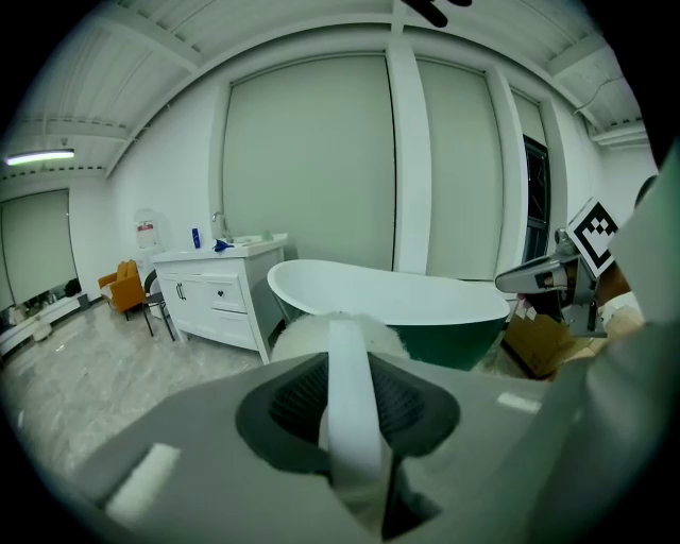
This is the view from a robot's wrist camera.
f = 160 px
dist the bathtub at <426, 309> to the white vanity cabinet at <219, 287> = 1291mm
which farther the surface at <255, 145> or the white vanity cabinet at <219, 287> = The surface at <255, 145>
farther one between the surface at <233, 324> and the surface at <355, 193> = The surface at <355, 193>
farthest of the surface at <258, 183> and the surface at <457, 180> = The surface at <258, 183>
the surface at <483, 279> range from camera = 1165mm
the bathtub at <426, 309> distance from lens = 1027mm
camera-to-surface at <397, 236> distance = 1105mm
